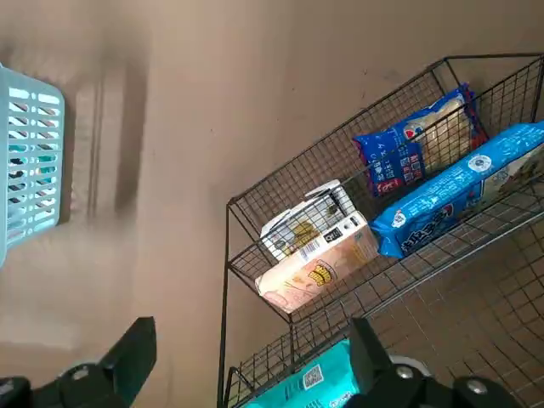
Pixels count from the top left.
I'd like the distance from the camera to the boxed snack. Answer in inches. No need to be exact. Write numbers in words.
Fifteen inches.
Looking at this picture, how long is the boxed snack? Answer in inches. No need to be exact. Write numbers in words.
Six inches.
distance the teal bag at (306, 382) and the boxed snack at (318, 247)
Answer in inches. No need to be exact. Write numbers in words.
Seven inches.
